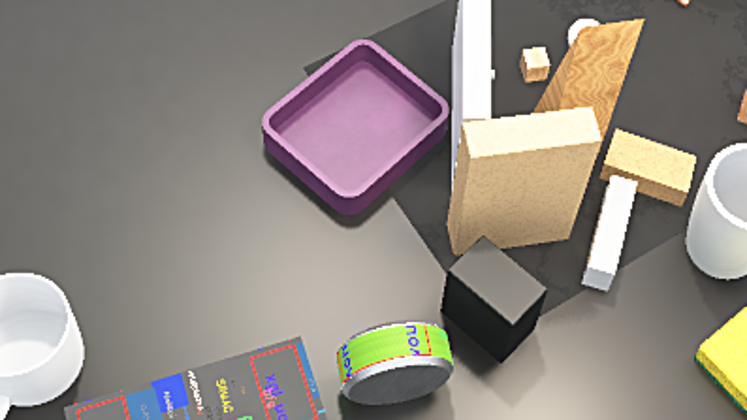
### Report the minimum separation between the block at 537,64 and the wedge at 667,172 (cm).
7.9

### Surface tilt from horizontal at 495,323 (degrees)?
89

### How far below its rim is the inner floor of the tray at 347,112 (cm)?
2.6

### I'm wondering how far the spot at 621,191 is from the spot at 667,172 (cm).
5.7

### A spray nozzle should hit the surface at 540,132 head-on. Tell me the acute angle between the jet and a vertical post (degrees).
0

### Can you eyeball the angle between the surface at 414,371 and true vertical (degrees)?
2

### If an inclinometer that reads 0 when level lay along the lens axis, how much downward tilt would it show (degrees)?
62

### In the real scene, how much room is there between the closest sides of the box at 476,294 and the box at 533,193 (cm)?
2.2

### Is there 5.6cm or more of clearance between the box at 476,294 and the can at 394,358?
nope

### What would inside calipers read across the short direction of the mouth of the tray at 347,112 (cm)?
10.0

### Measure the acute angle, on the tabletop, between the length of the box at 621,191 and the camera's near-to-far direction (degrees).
16

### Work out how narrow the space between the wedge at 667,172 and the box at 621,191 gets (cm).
1.2

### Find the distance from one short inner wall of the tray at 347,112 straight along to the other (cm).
11.9

